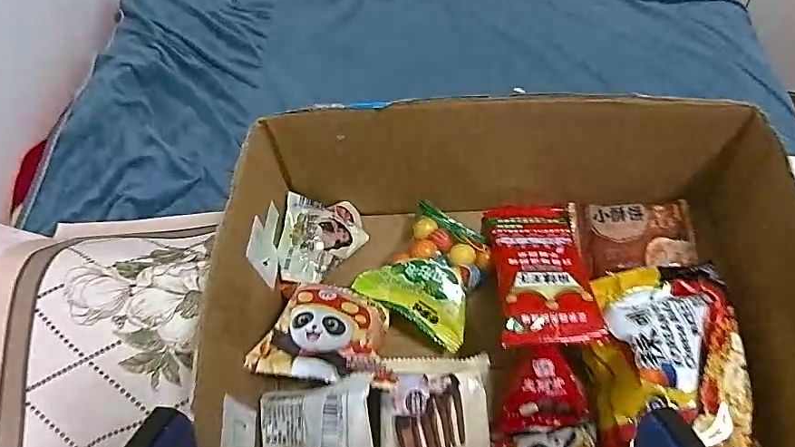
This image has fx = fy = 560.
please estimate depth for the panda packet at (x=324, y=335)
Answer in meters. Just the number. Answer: 0.304
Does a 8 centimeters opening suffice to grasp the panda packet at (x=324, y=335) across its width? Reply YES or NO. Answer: YES.
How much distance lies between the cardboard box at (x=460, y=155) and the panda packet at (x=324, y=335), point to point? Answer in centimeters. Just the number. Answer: 14.4
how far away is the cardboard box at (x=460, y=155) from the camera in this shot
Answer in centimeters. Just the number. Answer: 35.5
